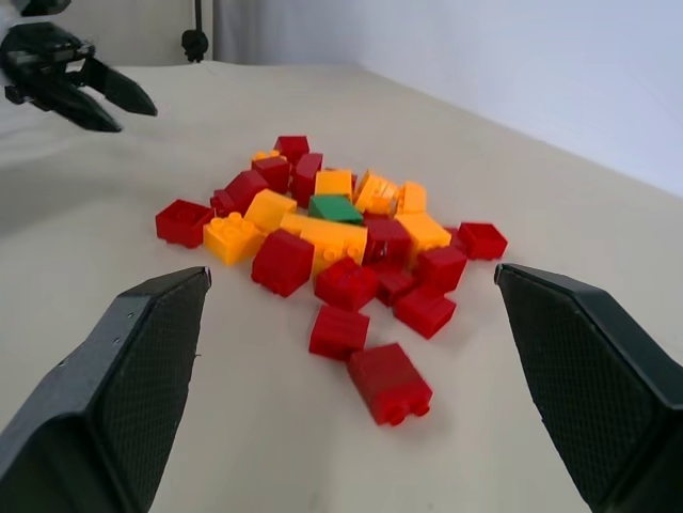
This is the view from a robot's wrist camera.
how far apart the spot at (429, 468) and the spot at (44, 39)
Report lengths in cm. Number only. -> 39.3
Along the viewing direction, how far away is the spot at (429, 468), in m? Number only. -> 0.199
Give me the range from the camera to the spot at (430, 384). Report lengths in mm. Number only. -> 242
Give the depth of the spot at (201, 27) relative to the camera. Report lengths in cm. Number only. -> 109.0
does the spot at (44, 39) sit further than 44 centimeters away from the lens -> no
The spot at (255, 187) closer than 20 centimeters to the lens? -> no
